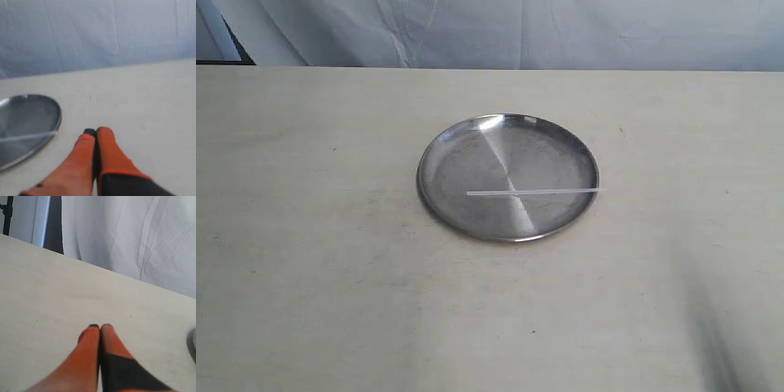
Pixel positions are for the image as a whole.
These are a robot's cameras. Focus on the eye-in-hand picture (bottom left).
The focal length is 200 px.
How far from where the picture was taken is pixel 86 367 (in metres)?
0.074

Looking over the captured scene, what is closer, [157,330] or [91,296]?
[157,330]

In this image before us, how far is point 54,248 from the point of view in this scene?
3.219 ft

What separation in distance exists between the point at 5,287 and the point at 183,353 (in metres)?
0.397

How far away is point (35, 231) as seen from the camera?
38.12 inches

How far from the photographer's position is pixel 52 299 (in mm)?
445

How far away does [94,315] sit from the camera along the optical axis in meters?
0.438

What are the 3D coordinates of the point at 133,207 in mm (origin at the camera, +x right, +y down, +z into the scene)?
(123, -303, 692)

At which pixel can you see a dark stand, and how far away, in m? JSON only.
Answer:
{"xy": [7, 214], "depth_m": 0.725}

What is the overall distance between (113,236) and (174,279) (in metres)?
0.300

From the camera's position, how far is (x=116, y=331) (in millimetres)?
414

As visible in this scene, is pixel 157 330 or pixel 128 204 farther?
pixel 128 204

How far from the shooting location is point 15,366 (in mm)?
289

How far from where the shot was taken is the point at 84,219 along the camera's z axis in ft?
2.424

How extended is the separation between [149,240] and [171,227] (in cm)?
8.7

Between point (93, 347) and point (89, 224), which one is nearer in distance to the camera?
point (93, 347)

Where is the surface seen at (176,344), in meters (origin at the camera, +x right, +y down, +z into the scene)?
(0.169, 0.107, 0.439)

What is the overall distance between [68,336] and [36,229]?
29.56 inches
